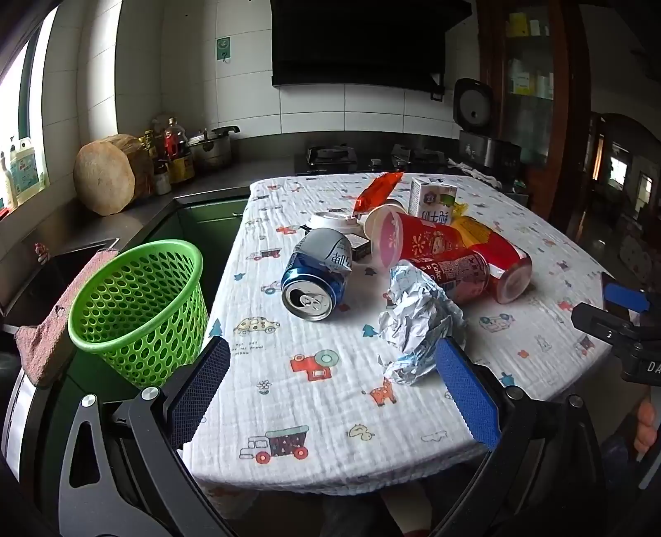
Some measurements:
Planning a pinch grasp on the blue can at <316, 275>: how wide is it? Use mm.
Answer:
~66 millimeters.
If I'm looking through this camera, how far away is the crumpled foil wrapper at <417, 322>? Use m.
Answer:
~0.189 meters.
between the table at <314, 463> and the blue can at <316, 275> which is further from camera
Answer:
The blue can.
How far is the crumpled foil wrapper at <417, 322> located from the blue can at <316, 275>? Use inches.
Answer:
~4.3 inches.
